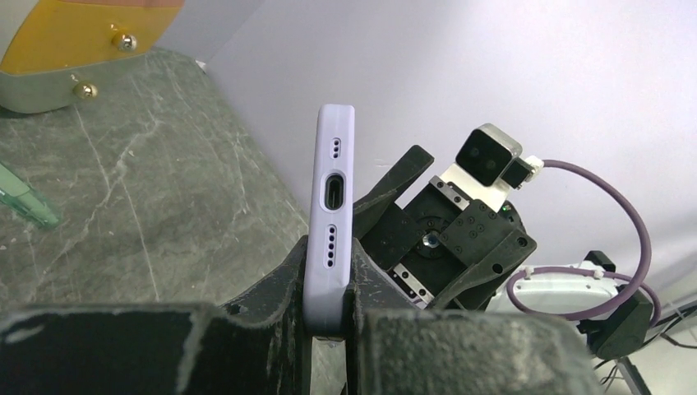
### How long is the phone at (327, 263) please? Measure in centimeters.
7.3

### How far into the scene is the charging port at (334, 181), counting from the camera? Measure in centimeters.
11.1

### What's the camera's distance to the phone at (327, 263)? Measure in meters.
0.099

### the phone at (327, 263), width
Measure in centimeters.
1.2

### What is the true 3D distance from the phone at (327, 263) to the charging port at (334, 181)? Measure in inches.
1.0

